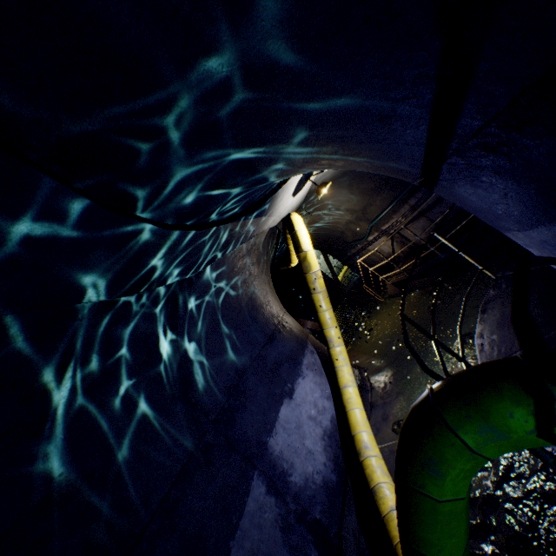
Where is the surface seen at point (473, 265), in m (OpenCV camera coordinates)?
(4.91, -0.32, 7.00)

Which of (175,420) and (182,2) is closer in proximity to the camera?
(182,2)

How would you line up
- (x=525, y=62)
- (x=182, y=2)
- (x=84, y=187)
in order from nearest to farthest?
(x=182, y=2)
(x=525, y=62)
(x=84, y=187)

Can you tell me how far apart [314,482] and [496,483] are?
2563 mm

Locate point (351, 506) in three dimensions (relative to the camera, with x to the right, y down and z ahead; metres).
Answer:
(1.19, 3.68, 4.49)

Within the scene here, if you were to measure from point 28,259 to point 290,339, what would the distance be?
5.66 metres

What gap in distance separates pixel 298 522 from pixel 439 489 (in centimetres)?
335

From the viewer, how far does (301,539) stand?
3.77 metres

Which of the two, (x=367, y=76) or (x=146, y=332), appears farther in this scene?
(x=146, y=332)

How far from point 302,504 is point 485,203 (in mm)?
4670

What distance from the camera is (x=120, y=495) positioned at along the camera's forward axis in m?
2.70

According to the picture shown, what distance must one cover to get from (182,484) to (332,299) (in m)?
16.6

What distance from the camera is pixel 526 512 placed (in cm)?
269

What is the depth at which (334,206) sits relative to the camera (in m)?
9.55

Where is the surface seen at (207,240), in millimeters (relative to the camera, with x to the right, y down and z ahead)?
(-896, -478, 3520)

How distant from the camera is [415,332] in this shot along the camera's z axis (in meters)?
7.76

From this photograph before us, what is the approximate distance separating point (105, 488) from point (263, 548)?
82.3 inches

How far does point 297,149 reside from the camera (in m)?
2.19

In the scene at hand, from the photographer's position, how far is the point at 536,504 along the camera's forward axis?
8.82 ft

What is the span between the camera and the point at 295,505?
4129 millimetres

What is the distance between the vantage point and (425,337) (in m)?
7.16

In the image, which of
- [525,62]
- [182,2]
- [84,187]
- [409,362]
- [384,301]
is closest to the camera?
[182,2]

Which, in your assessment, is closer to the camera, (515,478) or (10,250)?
(10,250)
